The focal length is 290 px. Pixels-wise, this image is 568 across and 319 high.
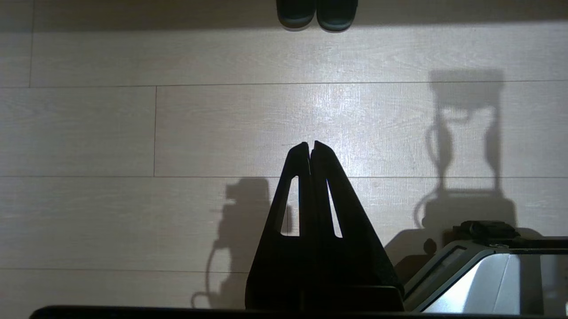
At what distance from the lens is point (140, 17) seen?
0.62m

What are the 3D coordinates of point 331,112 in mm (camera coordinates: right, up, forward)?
(92, 98, 592)

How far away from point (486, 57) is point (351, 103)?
28.7cm

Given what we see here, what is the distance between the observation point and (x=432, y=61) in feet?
1.93

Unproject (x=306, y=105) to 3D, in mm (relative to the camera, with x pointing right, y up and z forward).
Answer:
(42, 113, 595)

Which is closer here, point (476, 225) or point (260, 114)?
point (476, 225)

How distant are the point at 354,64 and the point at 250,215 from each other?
1.236ft

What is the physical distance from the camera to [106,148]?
610 millimetres

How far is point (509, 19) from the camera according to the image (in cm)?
58.5

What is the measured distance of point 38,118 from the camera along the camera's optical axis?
24.51 inches

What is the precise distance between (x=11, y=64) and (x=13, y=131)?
0.483 feet

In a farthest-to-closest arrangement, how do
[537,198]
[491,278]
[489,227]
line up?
1. [537,198]
2. [489,227]
3. [491,278]

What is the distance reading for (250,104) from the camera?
0.60 metres

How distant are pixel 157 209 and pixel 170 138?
5.93 inches

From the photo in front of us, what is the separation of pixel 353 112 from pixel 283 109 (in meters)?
0.14

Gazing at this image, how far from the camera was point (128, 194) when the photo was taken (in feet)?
1.97

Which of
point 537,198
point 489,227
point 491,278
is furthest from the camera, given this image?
point 537,198

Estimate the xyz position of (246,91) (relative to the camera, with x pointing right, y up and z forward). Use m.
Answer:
(-0.084, 0.143, 0.602)

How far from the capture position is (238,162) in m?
0.59

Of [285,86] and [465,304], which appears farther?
[285,86]

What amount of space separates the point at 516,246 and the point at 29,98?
3.009 feet

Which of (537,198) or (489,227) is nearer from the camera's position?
(489,227)

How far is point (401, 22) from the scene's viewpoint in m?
0.59
